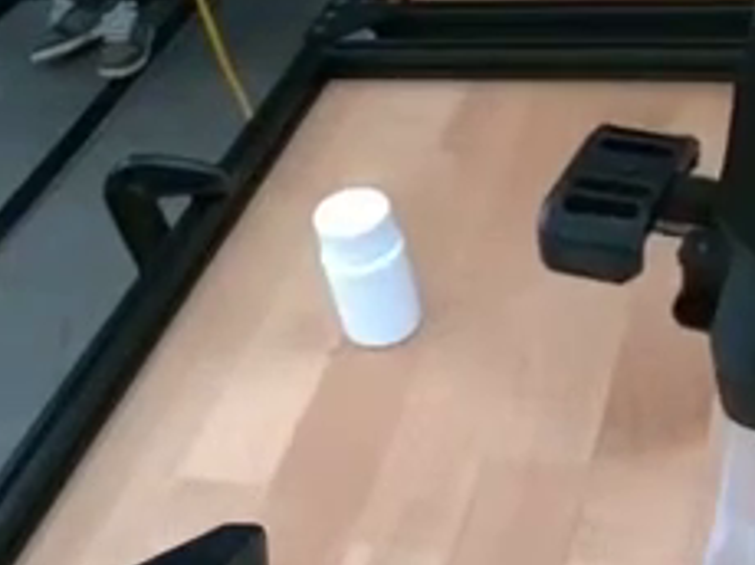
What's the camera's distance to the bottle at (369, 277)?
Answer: 50.7 cm.
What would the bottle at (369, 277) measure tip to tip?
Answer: 7.9 cm.
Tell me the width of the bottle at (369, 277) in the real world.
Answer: 3.9 cm.
